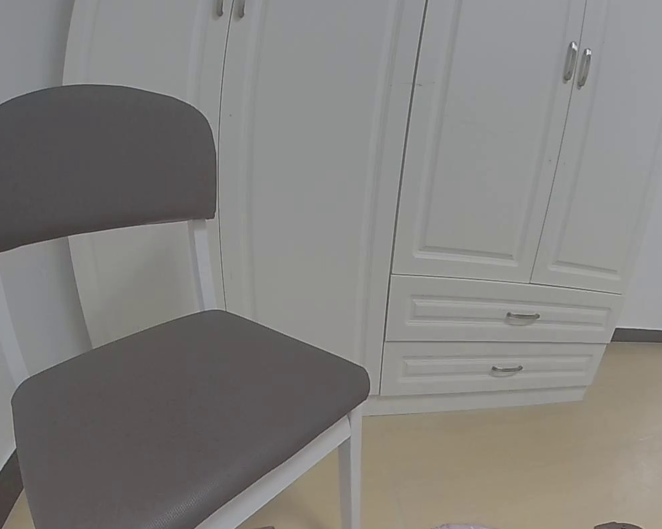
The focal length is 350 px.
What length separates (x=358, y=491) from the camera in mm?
469

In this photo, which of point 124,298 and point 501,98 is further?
point 124,298

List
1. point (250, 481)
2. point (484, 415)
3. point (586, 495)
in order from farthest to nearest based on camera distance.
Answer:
point (484, 415) > point (586, 495) > point (250, 481)

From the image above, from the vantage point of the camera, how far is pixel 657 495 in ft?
1.70

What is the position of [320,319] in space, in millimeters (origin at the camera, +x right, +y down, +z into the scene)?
(-27, 135, 881)

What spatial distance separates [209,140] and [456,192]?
1.755 ft

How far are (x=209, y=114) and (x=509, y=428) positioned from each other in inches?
45.23

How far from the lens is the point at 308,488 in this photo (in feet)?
2.35

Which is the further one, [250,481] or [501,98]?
[501,98]

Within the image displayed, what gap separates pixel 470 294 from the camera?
34.14 inches

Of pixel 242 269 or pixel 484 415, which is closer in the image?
pixel 242 269

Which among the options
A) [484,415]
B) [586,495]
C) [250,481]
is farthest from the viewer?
[484,415]

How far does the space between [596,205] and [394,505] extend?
96.6 cm

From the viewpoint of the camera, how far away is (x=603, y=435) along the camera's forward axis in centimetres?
79.7

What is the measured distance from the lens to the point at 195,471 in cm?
26.3

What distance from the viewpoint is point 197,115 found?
23.03 inches

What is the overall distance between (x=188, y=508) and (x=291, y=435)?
119 mm

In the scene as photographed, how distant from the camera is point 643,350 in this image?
1.42 m

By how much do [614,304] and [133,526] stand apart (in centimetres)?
126.3

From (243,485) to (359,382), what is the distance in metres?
0.18

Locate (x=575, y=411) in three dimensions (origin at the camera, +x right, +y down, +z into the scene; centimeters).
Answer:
(85.1, 48.6, 93.4)

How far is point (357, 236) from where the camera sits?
83.2 centimetres

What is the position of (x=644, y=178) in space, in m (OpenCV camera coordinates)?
(0.884, -0.328, 0.778)
